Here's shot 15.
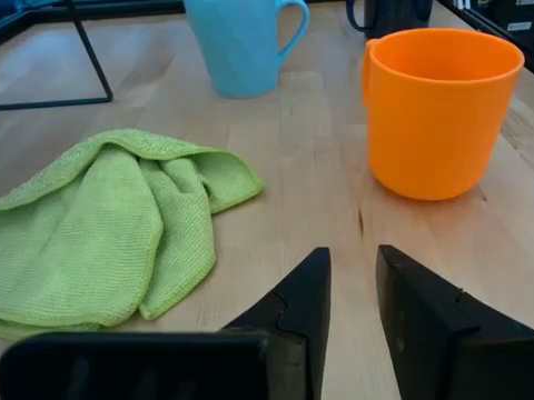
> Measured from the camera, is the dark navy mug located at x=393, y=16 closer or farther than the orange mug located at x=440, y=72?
Farther
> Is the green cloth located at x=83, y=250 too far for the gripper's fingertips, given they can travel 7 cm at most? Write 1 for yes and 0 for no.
1
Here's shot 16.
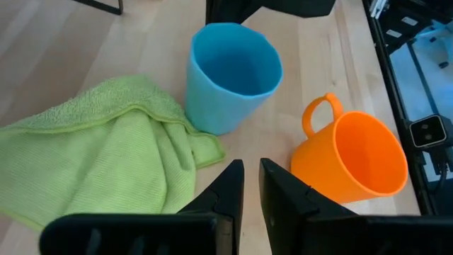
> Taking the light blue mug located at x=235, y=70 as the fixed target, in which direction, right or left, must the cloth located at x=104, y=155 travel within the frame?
Right
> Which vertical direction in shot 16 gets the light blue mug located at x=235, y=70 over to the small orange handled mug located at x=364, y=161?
Down
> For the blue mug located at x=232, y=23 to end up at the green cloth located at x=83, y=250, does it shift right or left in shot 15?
Left
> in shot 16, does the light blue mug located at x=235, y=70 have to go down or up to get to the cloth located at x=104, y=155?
Down
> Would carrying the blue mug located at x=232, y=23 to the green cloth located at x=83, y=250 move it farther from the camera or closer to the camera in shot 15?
Closer
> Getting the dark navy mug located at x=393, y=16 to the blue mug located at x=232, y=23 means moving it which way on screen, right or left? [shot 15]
Left
